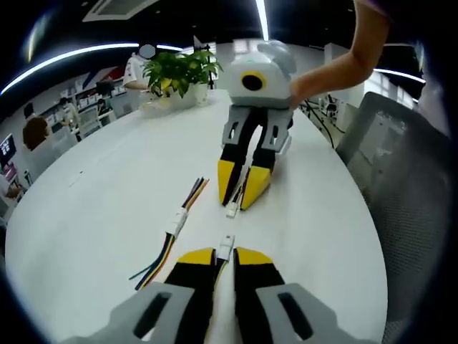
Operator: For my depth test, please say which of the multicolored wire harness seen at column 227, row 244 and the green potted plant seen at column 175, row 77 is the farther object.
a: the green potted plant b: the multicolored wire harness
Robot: a: the green potted plant
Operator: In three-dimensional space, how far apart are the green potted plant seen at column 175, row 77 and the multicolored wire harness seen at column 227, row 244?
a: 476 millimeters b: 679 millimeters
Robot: b: 679 millimeters
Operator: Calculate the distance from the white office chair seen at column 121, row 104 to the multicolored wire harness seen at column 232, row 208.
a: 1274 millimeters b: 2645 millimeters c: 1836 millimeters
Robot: b: 2645 millimeters
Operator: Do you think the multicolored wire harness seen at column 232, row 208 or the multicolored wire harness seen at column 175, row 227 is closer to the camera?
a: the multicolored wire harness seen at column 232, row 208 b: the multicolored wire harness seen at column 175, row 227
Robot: b: the multicolored wire harness seen at column 175, row 227
